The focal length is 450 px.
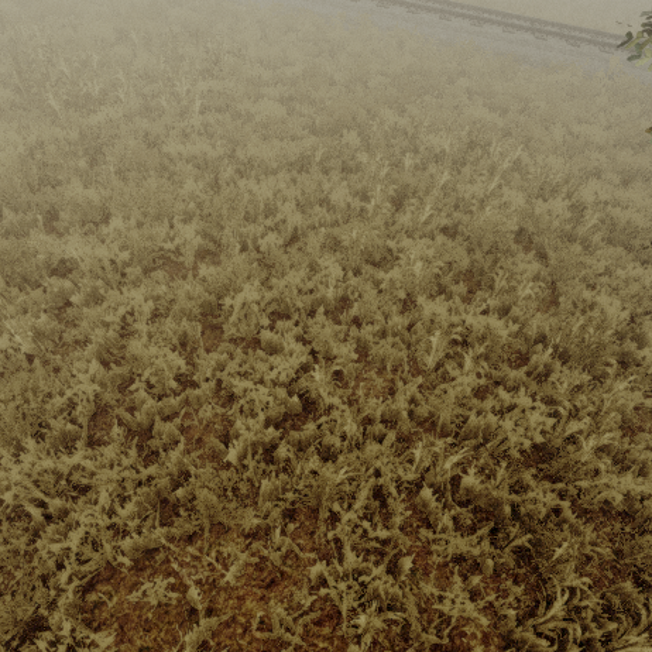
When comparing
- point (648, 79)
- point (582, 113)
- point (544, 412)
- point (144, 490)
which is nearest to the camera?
point (144, 490)

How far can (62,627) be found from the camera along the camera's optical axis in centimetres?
331

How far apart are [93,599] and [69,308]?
3095mm

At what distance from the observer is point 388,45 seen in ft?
43.9

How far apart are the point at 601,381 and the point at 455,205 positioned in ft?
12.5

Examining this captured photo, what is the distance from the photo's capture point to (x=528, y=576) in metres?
3.53

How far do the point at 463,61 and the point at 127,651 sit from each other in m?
14.7

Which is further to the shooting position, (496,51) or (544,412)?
(496,51)

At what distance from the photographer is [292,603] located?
144 inches

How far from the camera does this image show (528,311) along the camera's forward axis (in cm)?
581

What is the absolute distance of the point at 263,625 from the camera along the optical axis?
11.7 ft

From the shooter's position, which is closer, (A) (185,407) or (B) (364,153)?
(A) (185,407)

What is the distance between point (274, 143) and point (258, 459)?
17.6 ft

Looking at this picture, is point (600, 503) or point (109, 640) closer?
point (109, 640)

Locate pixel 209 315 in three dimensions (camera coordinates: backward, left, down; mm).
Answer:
(-5657, 1408, -143)

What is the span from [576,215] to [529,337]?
137 inches

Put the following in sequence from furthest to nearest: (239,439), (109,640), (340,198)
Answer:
(340,198), (239,439), (109,640)

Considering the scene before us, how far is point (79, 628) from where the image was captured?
10.7 ft

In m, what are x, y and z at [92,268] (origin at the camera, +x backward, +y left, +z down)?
(-5.45, 2.70, -0.68)

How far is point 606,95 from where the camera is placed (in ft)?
36.5

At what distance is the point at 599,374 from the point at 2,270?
22.9 ft

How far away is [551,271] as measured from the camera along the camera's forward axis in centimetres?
648

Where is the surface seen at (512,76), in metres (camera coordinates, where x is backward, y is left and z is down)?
(-12.82, -5.59, -7.44)
